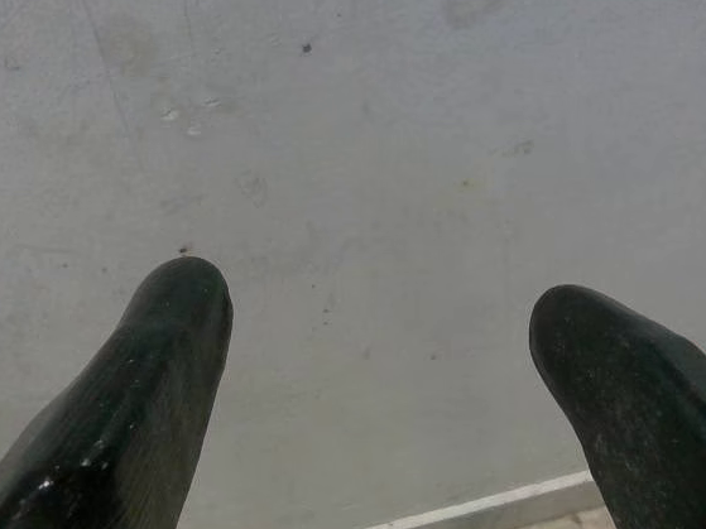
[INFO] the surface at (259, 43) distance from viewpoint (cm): 45.6
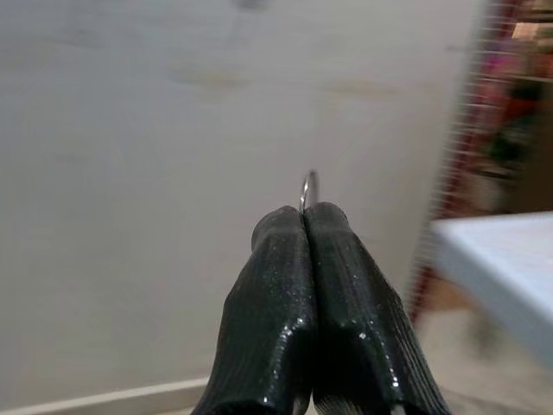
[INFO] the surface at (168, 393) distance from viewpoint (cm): 84.7
